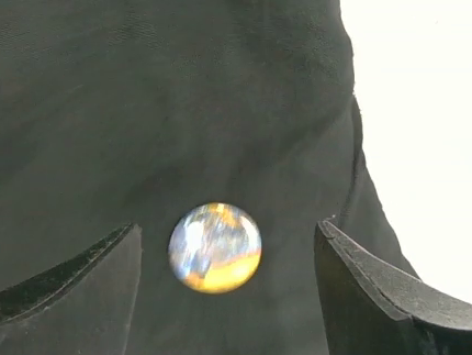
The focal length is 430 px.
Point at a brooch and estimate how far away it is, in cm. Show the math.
Location: (215, 247)
Endpoints: (168, 247), (261, 247)
Size in pixels = 261 - 168 = 93 px
Real size ≈ 4.9 cm
Distance = focal length × real size / size in pixels = 430 × 4.9 / 93 = 22.7 cm
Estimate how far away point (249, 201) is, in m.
0.22
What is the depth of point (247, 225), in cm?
22.1
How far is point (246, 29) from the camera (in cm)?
18.8
